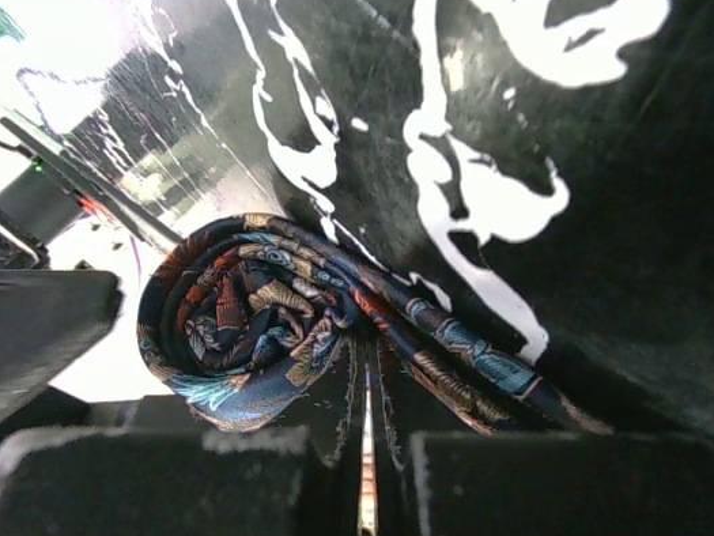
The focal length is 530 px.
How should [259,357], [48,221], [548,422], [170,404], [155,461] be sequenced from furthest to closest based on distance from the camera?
[48,221] > [170,404] > [259,357] > [548,422] > [155,461]

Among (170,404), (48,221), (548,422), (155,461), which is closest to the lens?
(155,461)

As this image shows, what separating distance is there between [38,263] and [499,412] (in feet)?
1.687

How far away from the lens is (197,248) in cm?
14.8

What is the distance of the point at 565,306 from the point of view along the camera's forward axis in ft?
0.253

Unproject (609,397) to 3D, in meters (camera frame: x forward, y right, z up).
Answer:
(0.092, 0.045, -0.023)

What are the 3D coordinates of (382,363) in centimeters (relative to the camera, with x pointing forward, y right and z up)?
(11.3, 0.6, -2.0)

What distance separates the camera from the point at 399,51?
0.058 metres

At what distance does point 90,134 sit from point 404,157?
9.14 inches

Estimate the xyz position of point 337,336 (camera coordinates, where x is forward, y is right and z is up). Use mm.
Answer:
(130, -5, -17)

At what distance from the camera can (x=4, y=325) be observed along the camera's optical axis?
114 mm

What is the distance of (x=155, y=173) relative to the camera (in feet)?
0.726

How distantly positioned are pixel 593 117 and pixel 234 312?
118 millimetres

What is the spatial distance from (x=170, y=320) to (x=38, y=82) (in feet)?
0.534

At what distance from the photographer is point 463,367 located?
109 mm

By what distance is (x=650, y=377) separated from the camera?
0.076m

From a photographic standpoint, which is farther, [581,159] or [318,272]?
[318,272]

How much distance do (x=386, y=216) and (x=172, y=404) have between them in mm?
144

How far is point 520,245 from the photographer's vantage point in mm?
72

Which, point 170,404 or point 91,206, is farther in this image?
point 91,206

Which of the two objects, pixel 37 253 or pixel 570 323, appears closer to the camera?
pixel 570 323

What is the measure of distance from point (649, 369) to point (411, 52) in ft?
0.181

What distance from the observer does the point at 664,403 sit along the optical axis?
0.260ft
